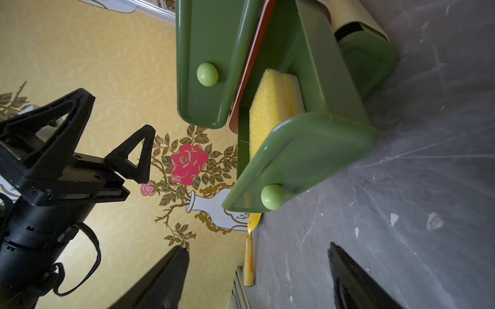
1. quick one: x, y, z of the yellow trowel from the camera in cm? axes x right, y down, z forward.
0.3, 15.7, 45.0
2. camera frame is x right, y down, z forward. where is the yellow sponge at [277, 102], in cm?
2.7, -5.3, 18.6
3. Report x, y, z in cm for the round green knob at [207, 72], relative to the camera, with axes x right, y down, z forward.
-5.1, -8.8, 19.6
